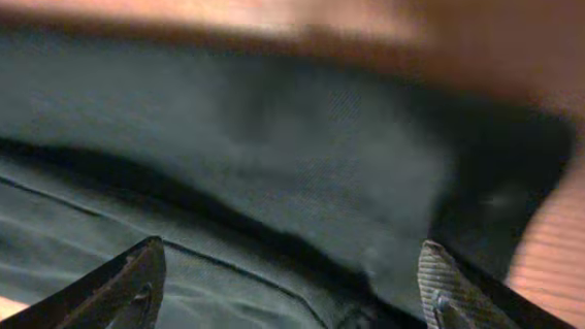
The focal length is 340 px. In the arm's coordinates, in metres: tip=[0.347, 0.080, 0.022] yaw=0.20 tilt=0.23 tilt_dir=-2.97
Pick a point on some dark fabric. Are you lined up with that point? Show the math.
Dark fabric: at (334, 163)
Where the gripper would land: (312, 199)
Error right in the picture ≈ 0.007 m
Error up in the picture ≈ 0.016 m
Picture right, in the arm's axes = (cos(yaw), sin(yaw)) = (cos(0.20), sin(0.20)) = (0.980, 0.199)
Picture up, in the arm's axes = (-sin(yaw), cos(yaw)) = (-0.199, 0.980)
Move = error right × picture right + error up × picture up = 0.007 × (0.980, 0.199) + 0.016 × (-0.199, 0.980) = (0.004, 0.017) m
Target = tip + move = (0.347, 0.080) + (0.004, 0.017) = (0.351, 0.097) m
Length of the move = √(0.004² + 0.017²) = 0.017 m
Lined up (within 0.02 m)? 0.017 < 0.02, so yes
